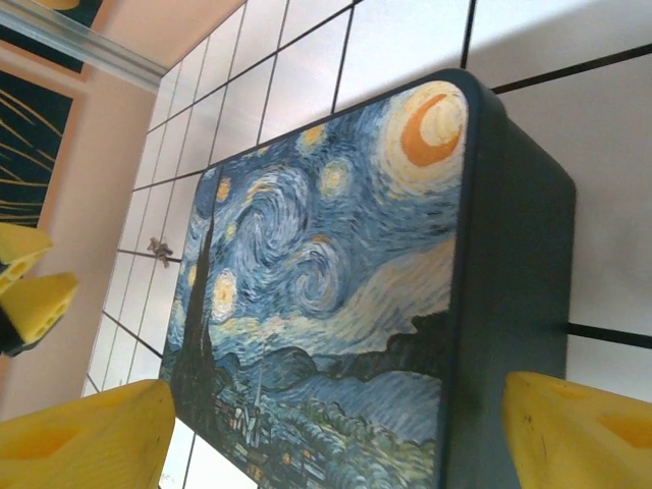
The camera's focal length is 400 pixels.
The depth at the surface at (506, 328) is 10 cm.
The real-world distance between the surface at (596, 45) and the Starry Night box near (326, 275) is approximately 14 cm.
Out of the surface at (22, 241) and the Starry Night box near (326, 275), the one further from the camera is the surface at (22, 241).
Of the surface at (71, 57) and the surface at (471, 342), the one with the larger depth is the surface at (71, 57).
Between the surface at (354, 350) and the surface at (311, 266), the one more in the foreground is the surface at (354, 350).
From where the picture was taken, the surface at (596, 45) is about 15 cm away.
